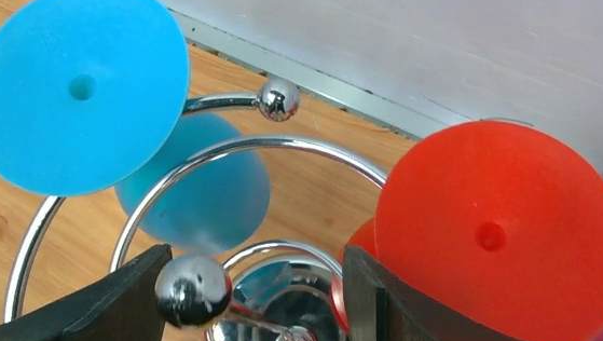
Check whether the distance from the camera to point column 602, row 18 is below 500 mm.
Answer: Yes.
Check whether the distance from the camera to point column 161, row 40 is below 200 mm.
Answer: Yes.
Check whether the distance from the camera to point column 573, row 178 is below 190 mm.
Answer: Yes.
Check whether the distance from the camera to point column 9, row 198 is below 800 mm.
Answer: Yes.
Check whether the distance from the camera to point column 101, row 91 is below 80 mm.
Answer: No.
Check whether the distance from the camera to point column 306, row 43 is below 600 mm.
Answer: Yes.
